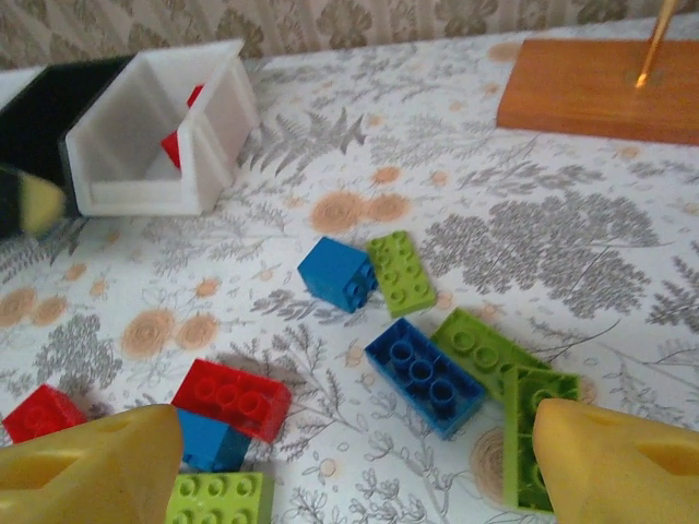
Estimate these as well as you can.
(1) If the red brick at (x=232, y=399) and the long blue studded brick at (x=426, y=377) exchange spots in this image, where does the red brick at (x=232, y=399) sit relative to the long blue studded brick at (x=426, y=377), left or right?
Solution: right
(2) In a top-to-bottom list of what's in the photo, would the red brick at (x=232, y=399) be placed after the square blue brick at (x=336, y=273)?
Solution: yes
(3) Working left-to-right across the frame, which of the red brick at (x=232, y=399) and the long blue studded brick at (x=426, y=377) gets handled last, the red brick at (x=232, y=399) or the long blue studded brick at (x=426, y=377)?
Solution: the long blue studded brick
